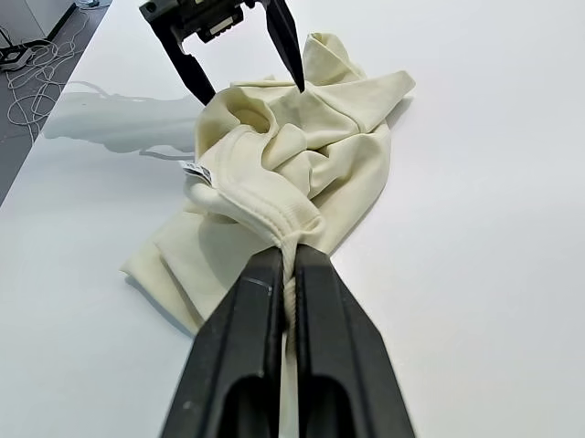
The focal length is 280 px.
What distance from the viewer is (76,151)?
0.970ft

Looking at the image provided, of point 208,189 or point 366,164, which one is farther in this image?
point 366,164

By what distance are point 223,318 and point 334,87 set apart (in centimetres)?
23.7

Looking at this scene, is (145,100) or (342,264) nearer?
(342,264)

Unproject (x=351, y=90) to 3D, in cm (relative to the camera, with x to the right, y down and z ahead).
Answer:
(5.2, -12.3, 24.0)

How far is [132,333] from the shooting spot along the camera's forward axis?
0.616ft

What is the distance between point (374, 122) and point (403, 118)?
0.166ft

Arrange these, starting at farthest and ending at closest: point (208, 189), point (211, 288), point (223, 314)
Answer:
point (211, 288) → point (208, 189) → point (223, 314)

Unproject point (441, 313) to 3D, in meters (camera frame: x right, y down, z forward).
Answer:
(0.092, 0.050, 0.171)

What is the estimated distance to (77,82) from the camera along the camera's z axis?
0.37 metres

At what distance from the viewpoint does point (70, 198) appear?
0.26 m

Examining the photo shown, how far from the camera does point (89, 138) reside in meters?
0.31

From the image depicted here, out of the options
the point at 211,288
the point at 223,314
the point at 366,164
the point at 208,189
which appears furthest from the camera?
the point at 366,164

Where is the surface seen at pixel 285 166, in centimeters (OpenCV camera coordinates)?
(-0.4, -4.3, 17.9)

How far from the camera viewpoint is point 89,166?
0.925 ft

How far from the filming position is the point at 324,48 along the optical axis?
0.875 ft

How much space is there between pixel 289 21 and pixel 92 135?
0.25 meters

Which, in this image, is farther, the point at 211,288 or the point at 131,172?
the point at 131,172

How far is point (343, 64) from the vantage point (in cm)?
26.7

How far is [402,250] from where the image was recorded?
0.19 m

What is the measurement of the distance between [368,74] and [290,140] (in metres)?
0.19

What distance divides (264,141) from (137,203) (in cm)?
15.8

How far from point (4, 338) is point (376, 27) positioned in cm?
49.5
